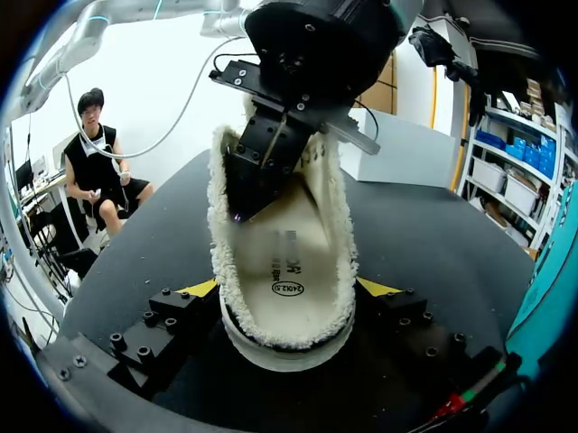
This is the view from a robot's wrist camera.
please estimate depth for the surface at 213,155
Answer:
Roughly 4.2 inches from the viewpoint.
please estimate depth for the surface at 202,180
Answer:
Roughly 12.8 inches from the viewpoint.
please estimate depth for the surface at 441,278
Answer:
Roughly 5.1 inches from the viewpoint.
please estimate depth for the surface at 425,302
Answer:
Roughly 2.4 inches from the viewpoint.
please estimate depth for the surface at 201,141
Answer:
Roughly 54.0 inches from the viewpoint.
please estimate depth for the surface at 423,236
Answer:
Roughly 7.6 inches from the viewpoint.
